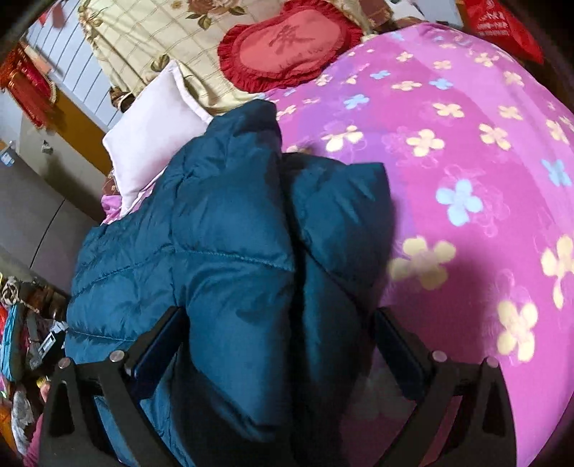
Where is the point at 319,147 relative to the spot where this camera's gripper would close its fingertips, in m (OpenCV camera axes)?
(0.045, -0.142, 0.089)

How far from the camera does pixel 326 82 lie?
38.1 centimetres

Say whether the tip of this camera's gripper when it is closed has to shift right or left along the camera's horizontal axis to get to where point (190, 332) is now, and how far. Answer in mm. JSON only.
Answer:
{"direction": "left", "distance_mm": 44}

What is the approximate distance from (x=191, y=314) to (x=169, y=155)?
1.887 feet

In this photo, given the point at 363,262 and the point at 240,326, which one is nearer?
the point at 240,326

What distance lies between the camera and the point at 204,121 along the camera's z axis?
0.504m

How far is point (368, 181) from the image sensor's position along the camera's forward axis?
0.343 feet

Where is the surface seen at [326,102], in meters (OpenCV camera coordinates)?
(0.073, -0.212, 0.271)

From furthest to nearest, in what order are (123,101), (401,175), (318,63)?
(123,101) → (318,63) → (401,175)

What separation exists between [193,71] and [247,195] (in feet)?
2.464

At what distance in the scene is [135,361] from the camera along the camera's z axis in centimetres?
6.1

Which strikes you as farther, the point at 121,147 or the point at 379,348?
the point at 121,147

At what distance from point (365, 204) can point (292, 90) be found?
0.537m

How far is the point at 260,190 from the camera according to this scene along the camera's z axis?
0.101m

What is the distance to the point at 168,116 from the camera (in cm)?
49.5

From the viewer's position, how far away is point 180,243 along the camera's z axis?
120 millimetres

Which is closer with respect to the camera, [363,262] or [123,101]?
[363,262]

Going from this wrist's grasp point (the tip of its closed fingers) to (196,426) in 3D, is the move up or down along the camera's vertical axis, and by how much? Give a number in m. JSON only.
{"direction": "down", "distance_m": 0.035}

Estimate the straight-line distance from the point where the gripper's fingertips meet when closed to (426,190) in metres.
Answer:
0.132

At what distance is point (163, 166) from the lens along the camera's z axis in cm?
54.1

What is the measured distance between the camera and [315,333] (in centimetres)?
8.1

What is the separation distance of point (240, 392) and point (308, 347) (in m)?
0.032

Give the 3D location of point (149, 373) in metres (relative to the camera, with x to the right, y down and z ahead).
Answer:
(-0.051, 0.050, 0.065)

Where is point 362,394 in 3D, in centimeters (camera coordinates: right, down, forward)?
(4.5, 8.0, 9.2)

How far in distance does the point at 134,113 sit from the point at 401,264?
2.662 ft

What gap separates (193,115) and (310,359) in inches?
24.95

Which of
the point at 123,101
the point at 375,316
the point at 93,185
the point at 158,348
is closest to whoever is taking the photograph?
the point at 158,348
